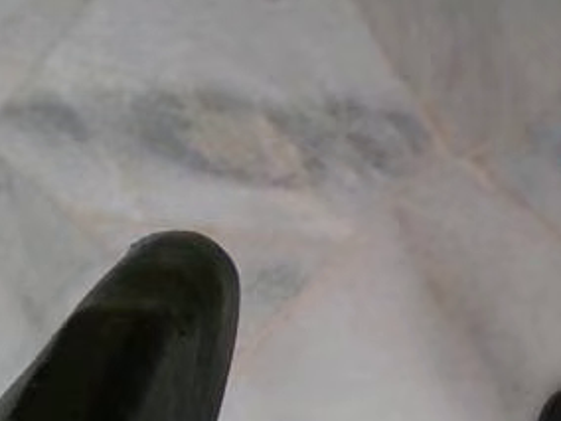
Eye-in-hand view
> Estimate the distance between the camera and the spot at 76,406. Use cm. No need to be exact. Reply in plain English.
Roughly 7 centimeters from the viewpoint.
> What's the z-distance of the tiled floor seen at 259,117 from the camera, in cm? No need to be exact. Reply in plain English.
The depth is 69 centimeters.
> What depth would a depth sensor at the camera report for the spot at 261,119, in cm? No need to be exact. Reply in plain English.
69 centimeters, roughly.
> The spot at 261,119 and the spot at 188,30: distance, in cm? No need to be exact. Reply in plain English.
Roughly 10 centimeters in a straight line.
> How far is the spot at 188,30 from where the picture was taken, in cm? No need to be exact. Reply in plain English.
Its depth is about 72 centimeters.
